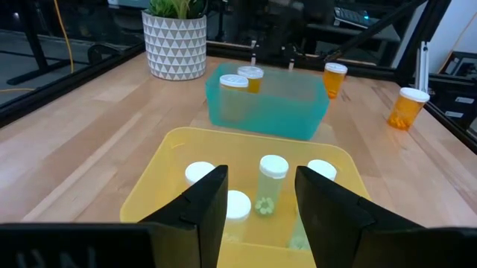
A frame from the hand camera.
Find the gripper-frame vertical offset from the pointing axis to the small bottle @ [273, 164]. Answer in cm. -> 4.6 down
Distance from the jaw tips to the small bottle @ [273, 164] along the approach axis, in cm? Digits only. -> 10.8
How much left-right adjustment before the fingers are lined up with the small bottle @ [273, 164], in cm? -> 2.1 right
